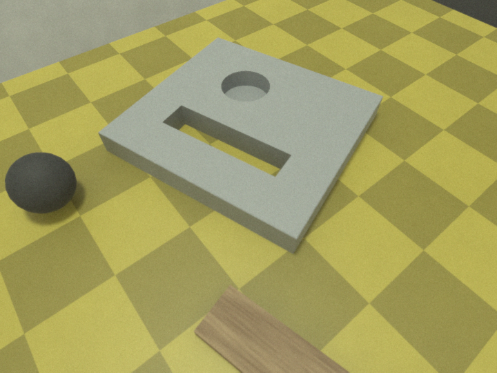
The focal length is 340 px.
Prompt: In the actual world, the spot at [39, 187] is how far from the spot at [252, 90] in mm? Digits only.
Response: 194

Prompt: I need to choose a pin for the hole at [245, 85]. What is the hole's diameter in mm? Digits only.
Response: 43

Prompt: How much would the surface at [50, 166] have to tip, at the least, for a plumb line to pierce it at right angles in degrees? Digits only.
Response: 37

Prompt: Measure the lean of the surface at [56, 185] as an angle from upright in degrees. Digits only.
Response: 26

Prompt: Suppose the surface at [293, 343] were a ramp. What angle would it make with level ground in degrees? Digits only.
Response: 0

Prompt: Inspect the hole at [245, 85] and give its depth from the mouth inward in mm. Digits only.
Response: 16

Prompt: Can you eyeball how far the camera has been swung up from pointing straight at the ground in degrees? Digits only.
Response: 36

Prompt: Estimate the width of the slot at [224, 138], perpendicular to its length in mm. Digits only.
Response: 24

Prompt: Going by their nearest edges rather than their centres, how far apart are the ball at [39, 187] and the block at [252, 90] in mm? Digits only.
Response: 34

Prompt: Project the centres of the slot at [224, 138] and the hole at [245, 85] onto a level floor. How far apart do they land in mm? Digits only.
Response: 66

